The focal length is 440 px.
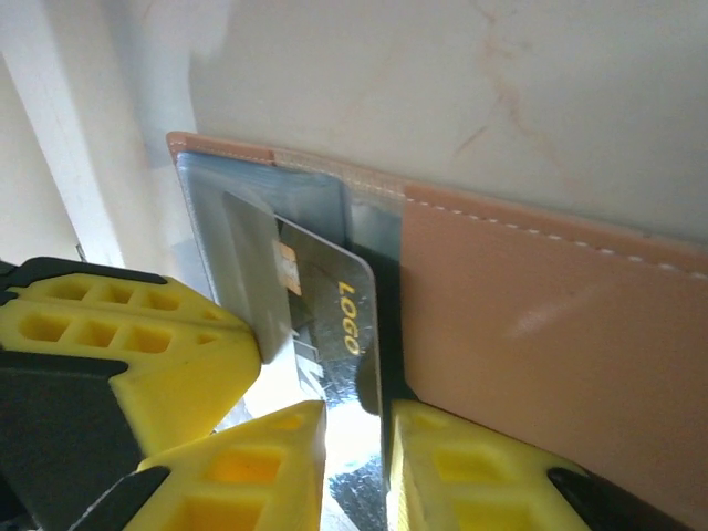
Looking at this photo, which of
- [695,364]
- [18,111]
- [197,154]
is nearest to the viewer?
[695,364]

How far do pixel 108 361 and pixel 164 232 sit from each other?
0.121 m

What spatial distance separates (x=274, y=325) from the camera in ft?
0.352

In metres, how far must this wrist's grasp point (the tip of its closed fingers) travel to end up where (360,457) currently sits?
0.009

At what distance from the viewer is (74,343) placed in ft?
0.332

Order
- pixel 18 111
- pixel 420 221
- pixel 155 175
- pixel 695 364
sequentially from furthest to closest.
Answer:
pixel 18 111 > pixel 155 175 > pixel 420 221 > pixel 695 364

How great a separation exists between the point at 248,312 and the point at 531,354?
78 mm

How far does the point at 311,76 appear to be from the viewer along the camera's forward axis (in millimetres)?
81

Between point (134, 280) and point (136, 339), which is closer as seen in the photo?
point (136, 339)

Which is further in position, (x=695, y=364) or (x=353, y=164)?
(x=353, y=164)

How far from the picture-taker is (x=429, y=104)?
0.207 ft

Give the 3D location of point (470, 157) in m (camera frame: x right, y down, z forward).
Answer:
(0.017, -0.015, 0.061)

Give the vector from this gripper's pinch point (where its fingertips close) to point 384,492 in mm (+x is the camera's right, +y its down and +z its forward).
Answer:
(6, 15, -1)

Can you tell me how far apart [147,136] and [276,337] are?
4.40 inches

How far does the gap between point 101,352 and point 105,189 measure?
228mm

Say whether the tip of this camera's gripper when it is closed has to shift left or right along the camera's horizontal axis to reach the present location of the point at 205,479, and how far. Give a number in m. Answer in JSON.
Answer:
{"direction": "left", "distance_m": 0.022}

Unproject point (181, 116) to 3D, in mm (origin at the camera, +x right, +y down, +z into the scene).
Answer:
(-54, -47, 137)

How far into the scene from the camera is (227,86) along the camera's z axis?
0.107 metres

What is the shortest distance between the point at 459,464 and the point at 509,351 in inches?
0.85

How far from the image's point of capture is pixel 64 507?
3.96 inches

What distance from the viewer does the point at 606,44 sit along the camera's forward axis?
44 millimetres

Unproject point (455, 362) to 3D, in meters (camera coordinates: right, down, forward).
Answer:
(0.017, 0.016, 0.073)

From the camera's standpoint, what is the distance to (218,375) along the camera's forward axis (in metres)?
0.111

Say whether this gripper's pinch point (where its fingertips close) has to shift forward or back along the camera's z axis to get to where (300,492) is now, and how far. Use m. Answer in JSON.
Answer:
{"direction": "back", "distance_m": 0.035}

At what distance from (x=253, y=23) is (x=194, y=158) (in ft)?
0.129

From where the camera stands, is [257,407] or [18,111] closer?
[257,407]

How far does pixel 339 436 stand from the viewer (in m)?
0.100
